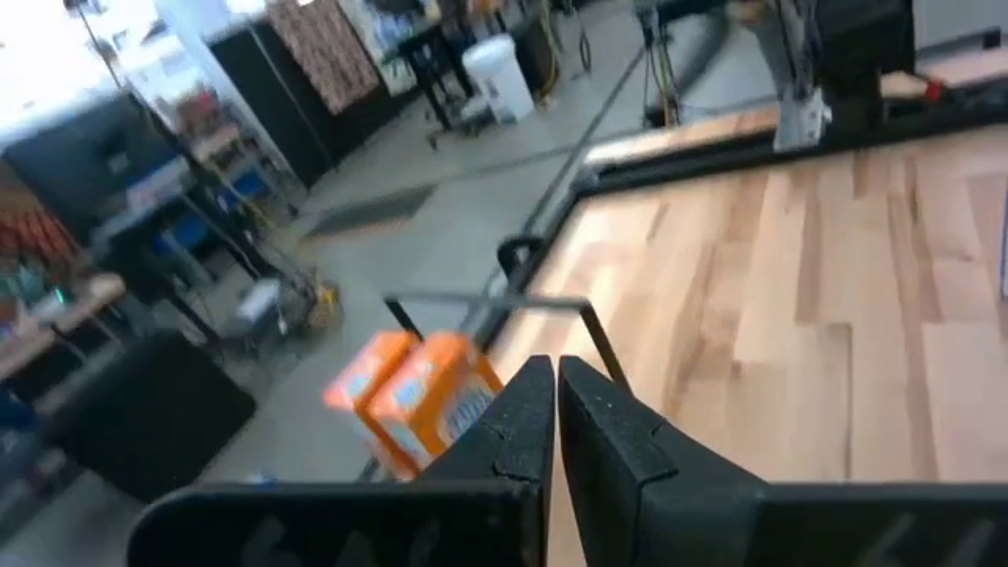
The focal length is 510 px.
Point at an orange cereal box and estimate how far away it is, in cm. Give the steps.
Pixel: (438, 392)
Endpoints: (392, 439), (480, 351)
Size in the image = sqrt((480 - 392)**2 + (439 - 351)**2) = 124 px
Actual size ~ 8.2 cm
Distance from the camera = focal length * actual size / size in the image = 510 * 8.2 / 124 = 33.7 cm
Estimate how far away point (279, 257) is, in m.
3.590
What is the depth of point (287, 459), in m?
2.102
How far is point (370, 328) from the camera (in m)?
2.665
